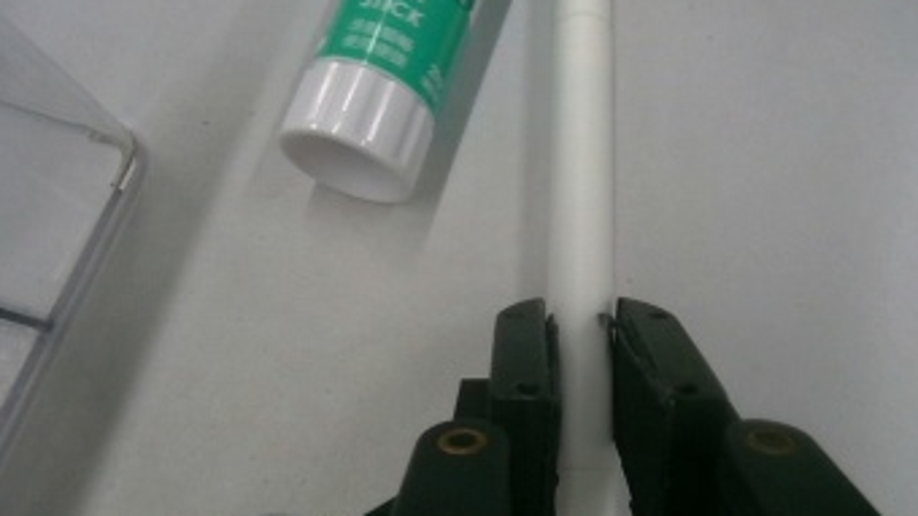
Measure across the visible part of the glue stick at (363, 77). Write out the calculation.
Real span ≈ 2.2 cm
Opposite edges: (314, 61), (439, 102)
Span in the image = √((439 − 314)² + (102 − 61)²) = 132 px
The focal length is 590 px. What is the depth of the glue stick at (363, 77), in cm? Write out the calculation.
Distance = focal length × real span ÷ span in the image = 590 × 2.2 ÷ 132 = 9.8 cm
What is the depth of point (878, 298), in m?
0.117
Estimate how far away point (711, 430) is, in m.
0.069
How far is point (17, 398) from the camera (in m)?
0.108
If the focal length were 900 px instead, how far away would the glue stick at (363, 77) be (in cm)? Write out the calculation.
Distance = focal length × real span ÷ span in the image = 900 × 2.2 ÷ 132 = 15.0 cm
